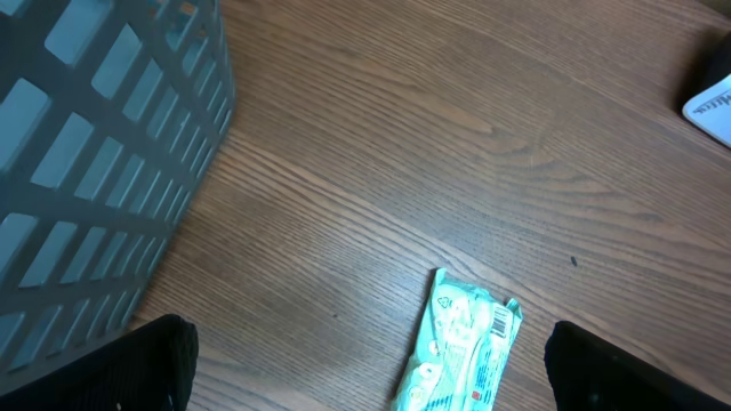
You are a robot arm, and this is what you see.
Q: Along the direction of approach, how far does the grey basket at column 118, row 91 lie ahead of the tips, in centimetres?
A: About 7.5 cm.
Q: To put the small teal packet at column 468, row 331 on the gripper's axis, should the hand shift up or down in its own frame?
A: Down.
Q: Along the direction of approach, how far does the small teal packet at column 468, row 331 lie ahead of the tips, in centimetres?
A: About 14.8 cm.
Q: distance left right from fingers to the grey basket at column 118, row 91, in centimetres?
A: 9.5 cm left.
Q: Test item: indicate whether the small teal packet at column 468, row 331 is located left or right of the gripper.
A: Right.
